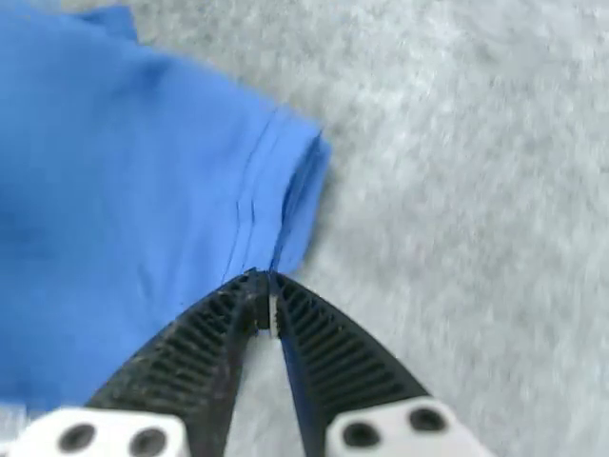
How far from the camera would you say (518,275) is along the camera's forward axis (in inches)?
8.27

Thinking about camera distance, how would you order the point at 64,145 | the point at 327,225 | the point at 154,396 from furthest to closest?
the point at 327,225
the point at 64,145
the point at 154,396

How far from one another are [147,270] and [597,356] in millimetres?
224

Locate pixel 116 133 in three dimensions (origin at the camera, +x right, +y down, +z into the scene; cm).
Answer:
(-6.9, -3.4, 16.5)

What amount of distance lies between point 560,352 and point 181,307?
0.615ft

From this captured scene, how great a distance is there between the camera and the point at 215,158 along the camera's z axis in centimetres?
16.9

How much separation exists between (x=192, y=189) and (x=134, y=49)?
0.059 meters

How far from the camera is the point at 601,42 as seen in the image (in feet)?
0.664

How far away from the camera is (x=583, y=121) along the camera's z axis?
0.206m

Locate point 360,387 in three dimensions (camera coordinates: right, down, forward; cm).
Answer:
(1.2, 3.3, 8.8)

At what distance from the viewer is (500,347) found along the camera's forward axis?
8.41 inches

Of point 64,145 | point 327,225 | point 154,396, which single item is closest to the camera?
point 154,396

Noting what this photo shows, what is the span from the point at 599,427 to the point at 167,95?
0.882ft

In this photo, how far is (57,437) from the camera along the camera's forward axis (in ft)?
0.238

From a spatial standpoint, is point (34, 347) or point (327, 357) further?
point (34, 347)

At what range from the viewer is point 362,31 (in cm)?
18.8

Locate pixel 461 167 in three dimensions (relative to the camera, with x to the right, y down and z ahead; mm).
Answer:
(75, -26, 200)

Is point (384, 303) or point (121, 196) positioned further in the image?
point (384, 303)

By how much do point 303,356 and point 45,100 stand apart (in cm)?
14.1

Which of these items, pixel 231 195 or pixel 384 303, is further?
pixel 384 303

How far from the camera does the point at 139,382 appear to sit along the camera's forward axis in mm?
86

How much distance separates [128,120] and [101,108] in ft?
0.038

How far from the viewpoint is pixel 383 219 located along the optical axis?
0.649 feet
